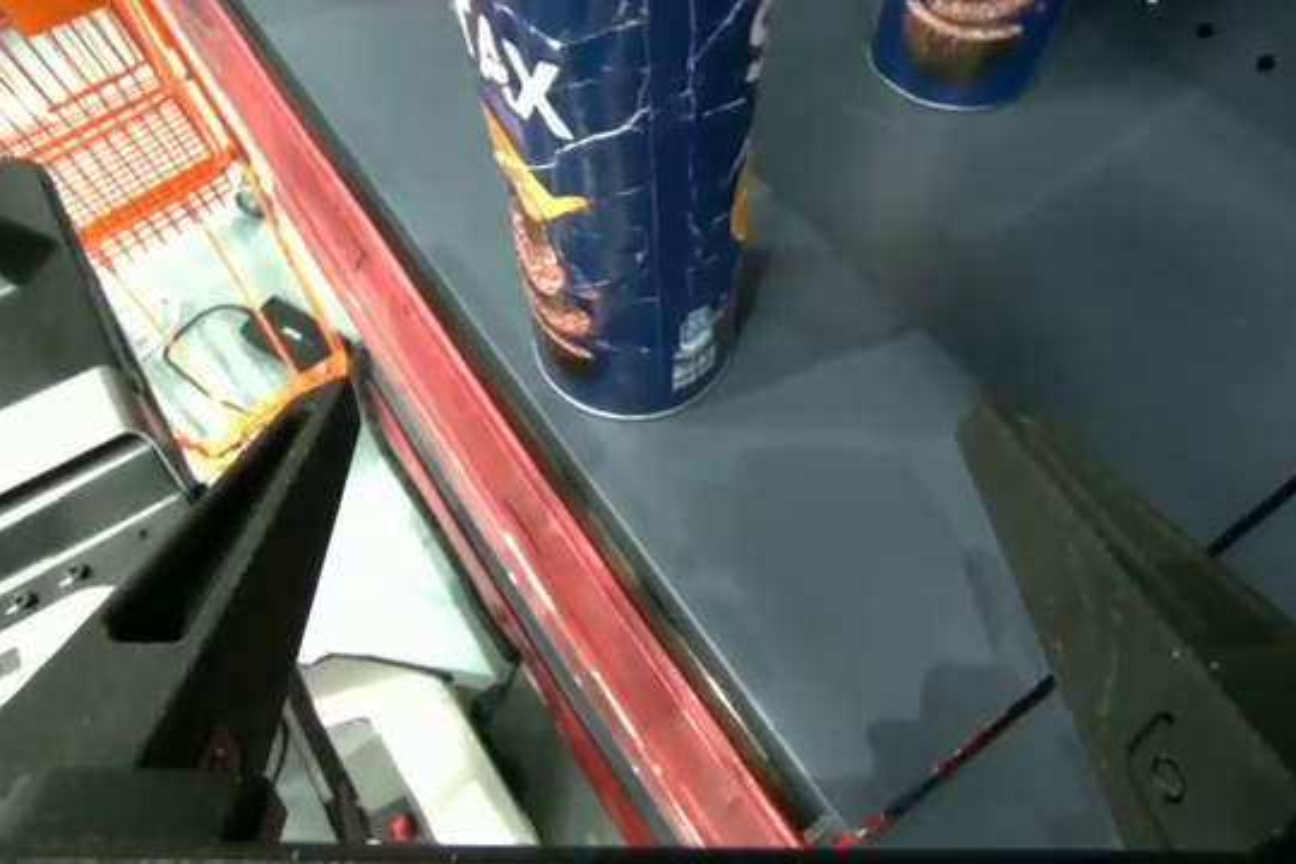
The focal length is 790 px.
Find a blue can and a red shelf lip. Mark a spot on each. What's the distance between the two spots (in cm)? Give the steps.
Blue can: pixel (956, 49), depth ≈ 28.9 cm
Red shelf lip: pixel (673, 742), depth ≈ 22.7 cm
Gap across the image ≈ 25.8 cm
Depth gap = 28.9 - 22.7 = 6.2 cm
Straight-line distance = sqrt(gap across the image^2 + depth gap^2) = sqrt(25.8^2 + 6.2^2) = 26.5 cm
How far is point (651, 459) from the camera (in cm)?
25.1
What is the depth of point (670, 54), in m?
0.140
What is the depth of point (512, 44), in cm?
14.1
